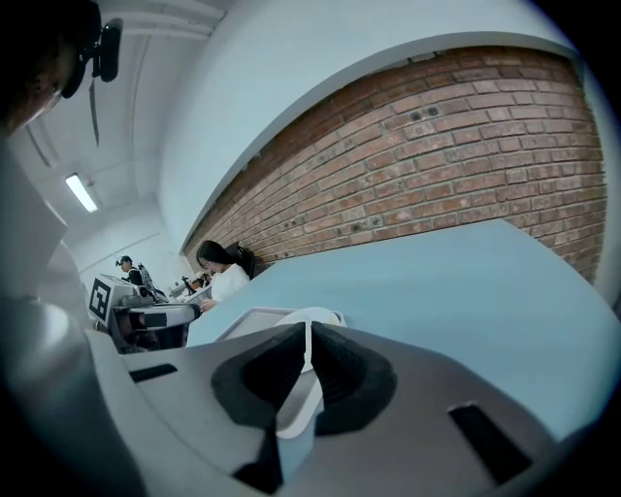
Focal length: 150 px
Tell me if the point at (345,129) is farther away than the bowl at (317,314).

Yes

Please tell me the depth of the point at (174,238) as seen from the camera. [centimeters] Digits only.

228

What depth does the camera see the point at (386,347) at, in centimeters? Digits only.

6

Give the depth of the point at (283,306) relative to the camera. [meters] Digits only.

0.44

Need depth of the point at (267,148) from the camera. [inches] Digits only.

29

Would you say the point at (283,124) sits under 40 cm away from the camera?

No

